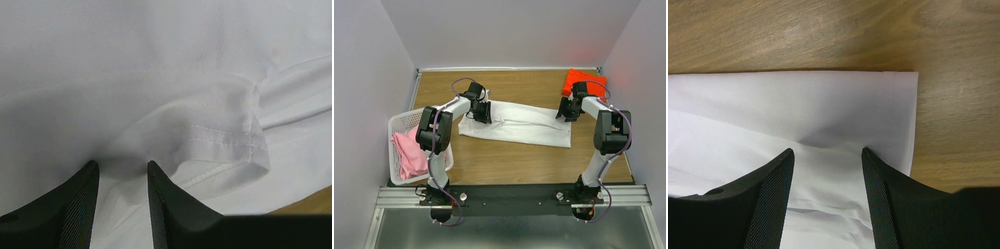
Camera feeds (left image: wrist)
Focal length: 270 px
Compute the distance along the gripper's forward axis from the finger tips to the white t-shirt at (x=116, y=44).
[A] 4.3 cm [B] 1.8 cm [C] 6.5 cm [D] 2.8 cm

D

